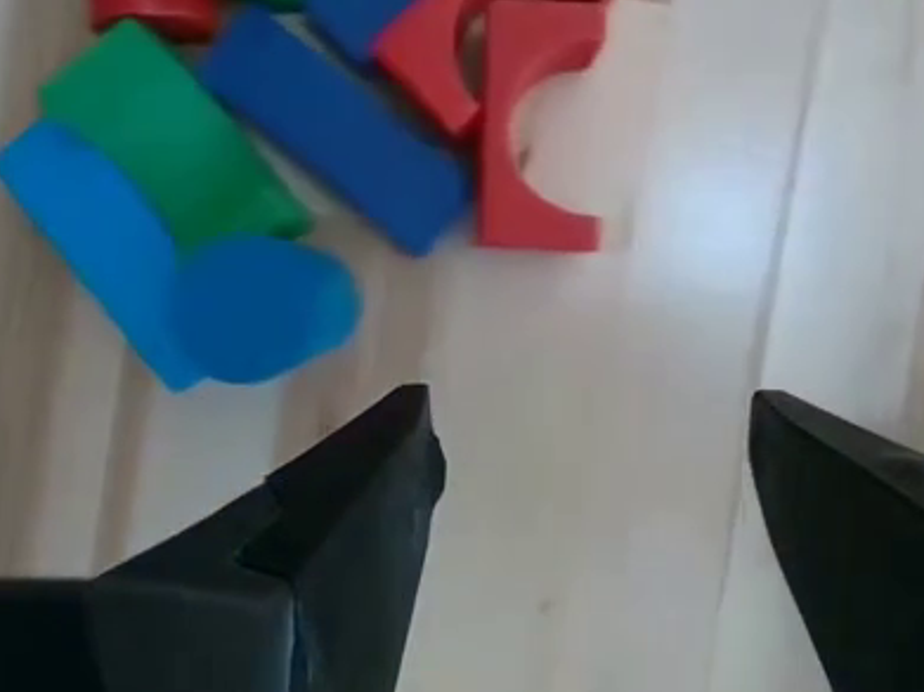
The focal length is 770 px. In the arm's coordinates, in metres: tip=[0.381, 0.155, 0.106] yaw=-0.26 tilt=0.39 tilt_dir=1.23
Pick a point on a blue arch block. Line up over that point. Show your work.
Blue arch block: at (72, 190)
Spot straight below the gripper: (553, 366)
Error right in the picture ≈ -0.123 m
Error up in the picture ≈ 0.045 m
Picture right, in the arm's axes = (cos(yaw), sin(yaw)) = (cos(-0.26), sin(-0.26)) = (0.966, -0.257)
Picture up, in the arm's axes = (-sin(yaw), cos(yaw)) = (0.257, 0.966)
Move = error right × picture right + error up × picture up = -0.123 × (0.966, -0.257) + 0.045 × (0.257, 0.966) = (-0.107, 0.075) m
Target = tip + move = (0.381, 0.155) + (-0.107, 0.075) = (0.274, 0.230) m
Distance to move = √((-0.107)² + 0.075²) = 0.131 m
Already lined up (within 0.02 m)? 0.131 ≥ 0.02, so no
